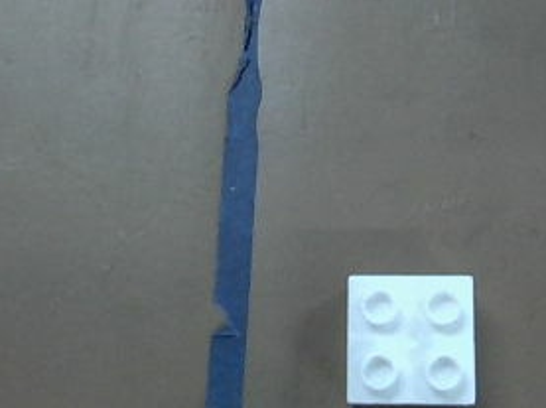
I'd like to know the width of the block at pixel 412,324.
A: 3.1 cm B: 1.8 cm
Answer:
A: 3.1 cm
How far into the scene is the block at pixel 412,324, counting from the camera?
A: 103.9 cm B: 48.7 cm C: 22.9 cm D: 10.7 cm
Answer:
C: 22.9 cm
